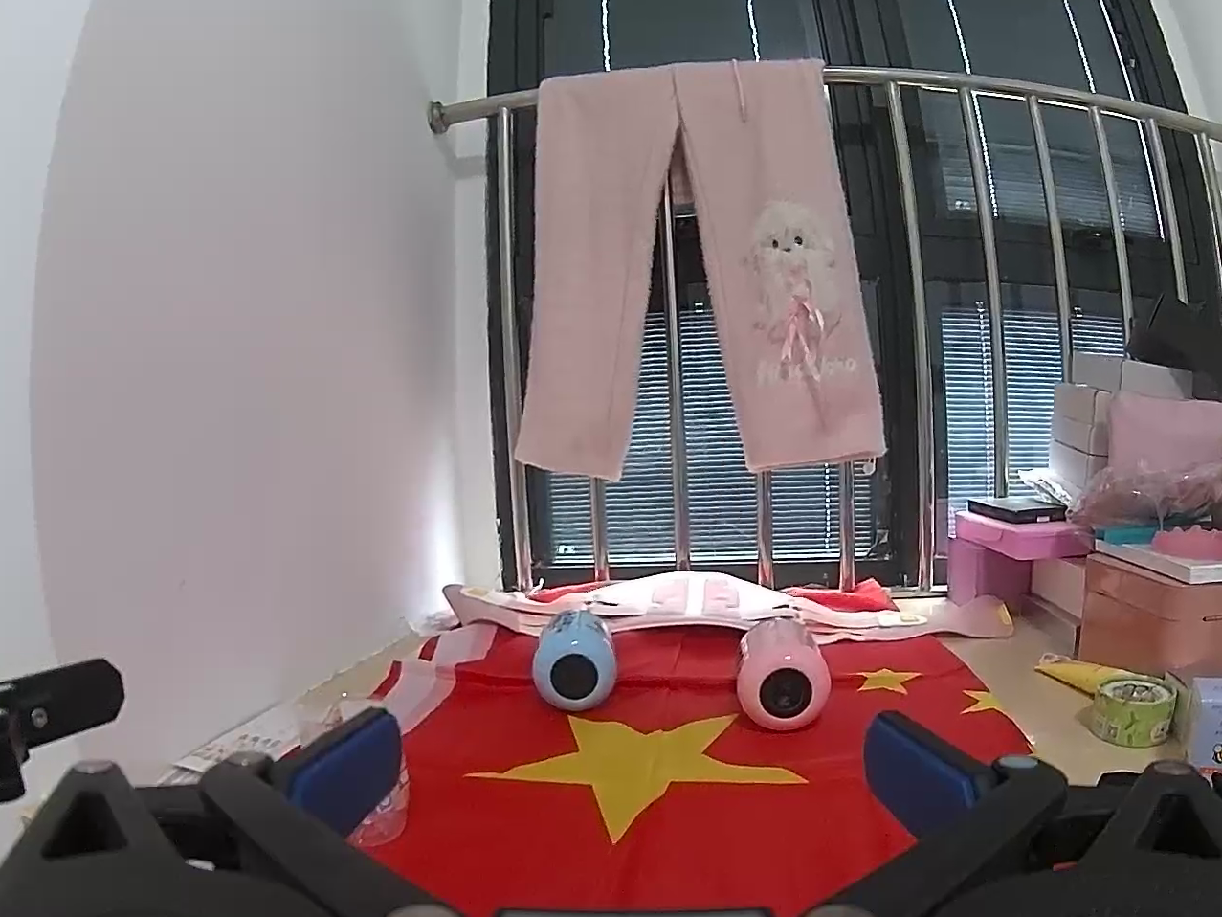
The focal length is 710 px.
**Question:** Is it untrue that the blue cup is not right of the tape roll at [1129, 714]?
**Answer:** No

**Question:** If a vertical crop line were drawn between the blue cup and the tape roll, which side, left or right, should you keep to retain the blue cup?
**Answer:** Left

